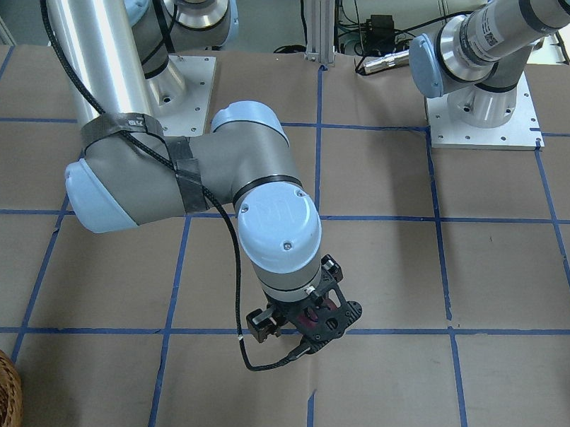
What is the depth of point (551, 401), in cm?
81.2
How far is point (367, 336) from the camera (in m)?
0.855
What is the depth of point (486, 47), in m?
0.789
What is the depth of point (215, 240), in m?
0.935
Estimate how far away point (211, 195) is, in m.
0.502
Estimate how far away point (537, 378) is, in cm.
83.1
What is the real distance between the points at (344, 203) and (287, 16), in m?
1.707
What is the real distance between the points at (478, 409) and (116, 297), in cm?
64.9
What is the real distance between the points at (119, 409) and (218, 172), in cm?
48.5
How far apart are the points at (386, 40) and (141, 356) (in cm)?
185.1
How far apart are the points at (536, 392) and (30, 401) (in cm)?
80.9
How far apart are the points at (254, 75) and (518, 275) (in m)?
0.751
